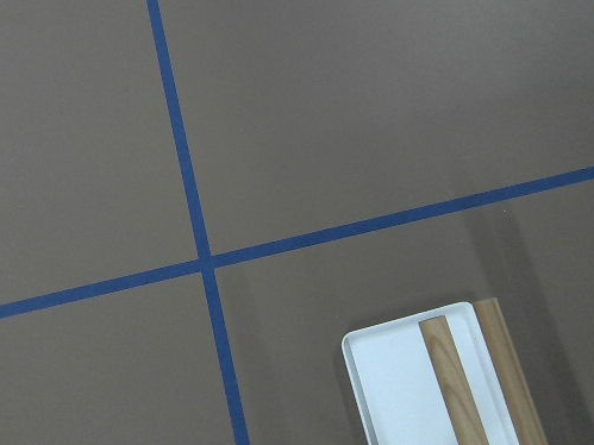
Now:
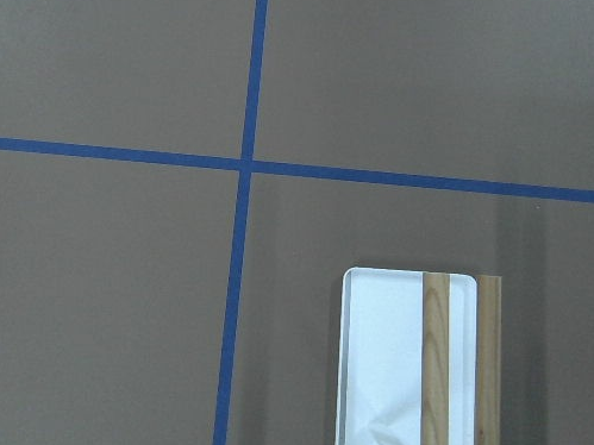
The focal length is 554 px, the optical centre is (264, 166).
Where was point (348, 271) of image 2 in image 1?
[344, 339]
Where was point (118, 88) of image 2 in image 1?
[50, 227]
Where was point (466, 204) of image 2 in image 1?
[435, 230]
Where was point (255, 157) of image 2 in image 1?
[213, 252]
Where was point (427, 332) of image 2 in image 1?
[445, 385]
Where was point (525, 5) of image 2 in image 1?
[421, 24]
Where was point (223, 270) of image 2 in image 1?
[215, 383]
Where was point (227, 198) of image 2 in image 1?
[197, 303]
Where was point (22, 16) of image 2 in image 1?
out of view
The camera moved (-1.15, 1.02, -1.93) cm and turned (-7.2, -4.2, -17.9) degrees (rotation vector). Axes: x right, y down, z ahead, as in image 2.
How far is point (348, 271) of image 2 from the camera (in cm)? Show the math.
In image 1: (344, 339)
Lens distortion: small
Corrected for the turn = (344, 339) rotated by (7.2, 4.2, 17.9) degrees = (337, 289)
Shift in y = 289 - 271 = 18 px
Pixels from centre = 289 - 166 = 123 px
Depth = (focal length * move down - pixels from centre * move ahead) / shift = (554 * 1.02 - 123 * (-1.93)) / 18 = (565.08 - (-237.39)) / 18 = 802.47 / 18 = 44.6 cm
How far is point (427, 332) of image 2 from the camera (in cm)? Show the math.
In image 1: (445, 385)
Lens distortion: small
Corrected for the turn = (445, 385) rotated by (7.2, 4.2, 17.9) degrees = (416, 362)
Shift in y = 362 - 332 = 30 px
Pixels from centre = 362 - 166 = 196 px
Depth = (focal length * move down - pixels from centre * move ahead) / shift = (554 * 1.02 - 196 * (-1.93)) / 30 = (565.08 - (-378.28)) / 30 = 943.36 / 30 = 31.4 cm
